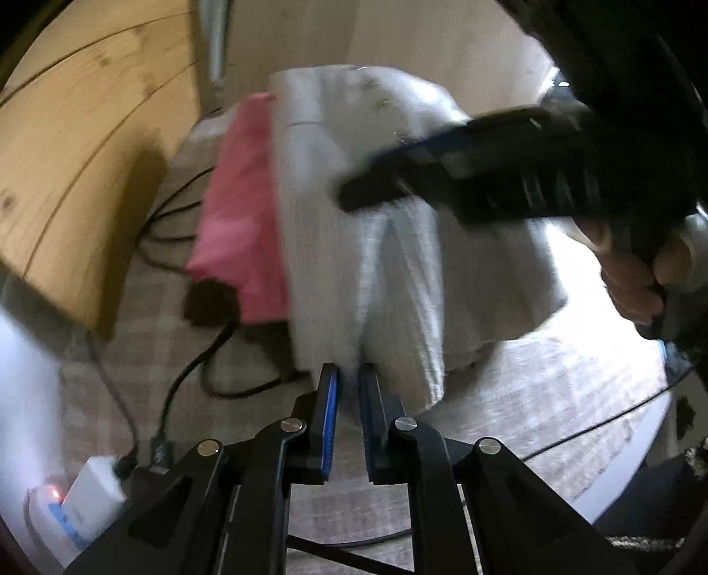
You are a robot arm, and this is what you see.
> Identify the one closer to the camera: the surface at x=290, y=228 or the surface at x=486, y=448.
the surface at x=486, y=448
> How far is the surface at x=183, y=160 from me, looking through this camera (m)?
about 0.252 m
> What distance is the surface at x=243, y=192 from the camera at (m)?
about 0.146 m
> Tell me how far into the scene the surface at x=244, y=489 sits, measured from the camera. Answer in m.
about 0.049 m
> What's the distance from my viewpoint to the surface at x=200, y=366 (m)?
about 0.158 m
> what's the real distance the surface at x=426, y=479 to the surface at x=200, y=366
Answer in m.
about 0.157 m
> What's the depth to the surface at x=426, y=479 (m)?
about 0.052 m
